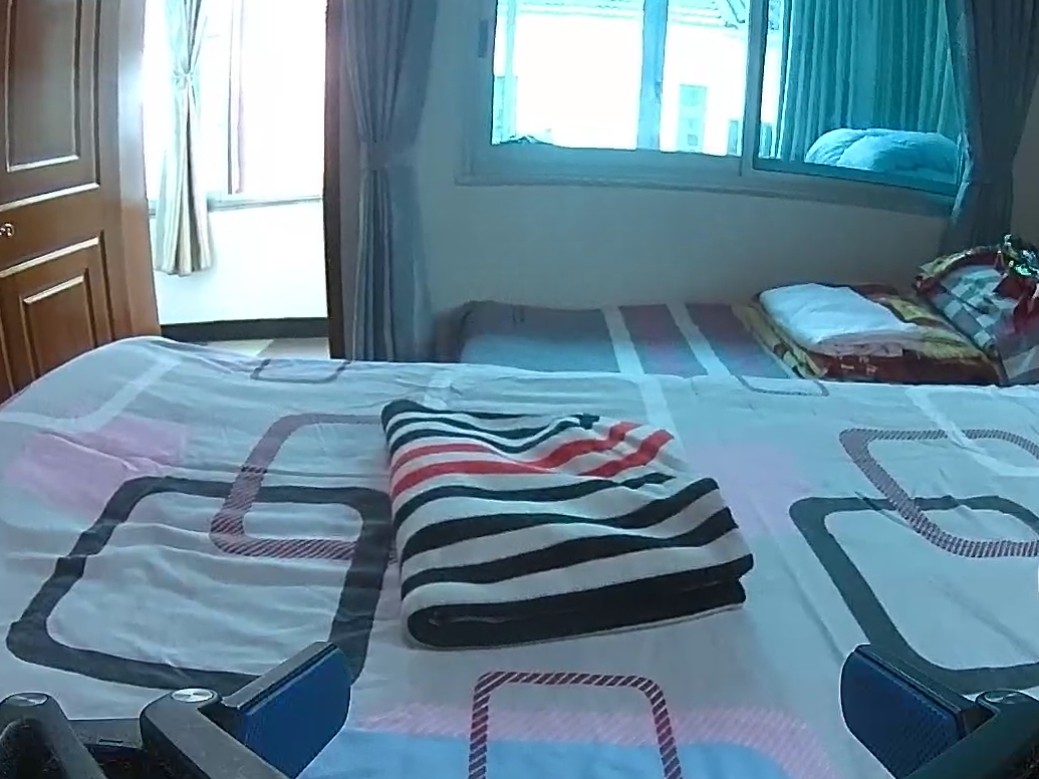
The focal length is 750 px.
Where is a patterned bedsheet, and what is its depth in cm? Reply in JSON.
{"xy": [799, 741], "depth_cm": 39.2}
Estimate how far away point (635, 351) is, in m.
1.868
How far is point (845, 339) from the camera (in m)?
1.658
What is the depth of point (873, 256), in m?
2.301
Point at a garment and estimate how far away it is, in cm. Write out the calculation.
Position in the image: (563, 525)
Opposite edges: (392, 529), (726, 501)
Apparent size = √((726 − 392)² + (529 − 501)²) = 335 px
True size ≈ 22.9 cm
Distance = focal length × true size / apparent size = 750 × 22.9 / 335 = 51.3 cm
